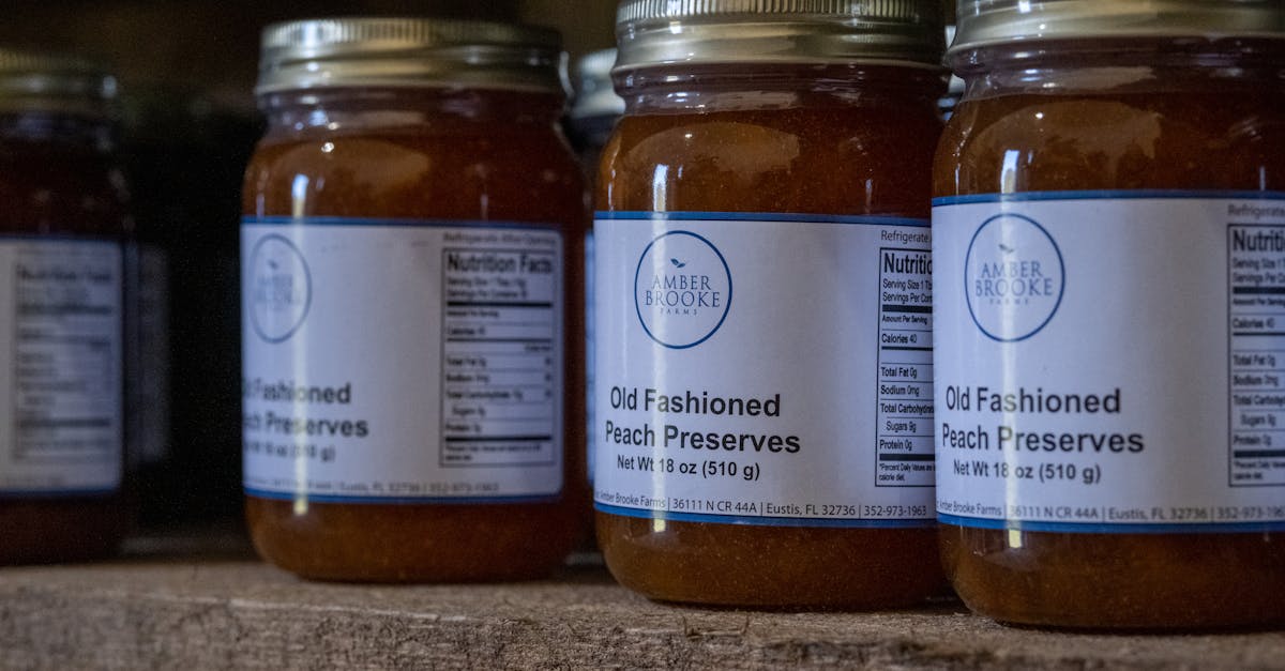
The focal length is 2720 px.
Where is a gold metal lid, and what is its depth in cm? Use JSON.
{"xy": [409, 55], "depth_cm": 64.4}
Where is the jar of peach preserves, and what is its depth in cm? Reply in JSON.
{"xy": [411, 304], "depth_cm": 63.1}
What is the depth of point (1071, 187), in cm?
52.9
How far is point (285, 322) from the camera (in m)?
0.643
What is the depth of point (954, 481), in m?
0.551
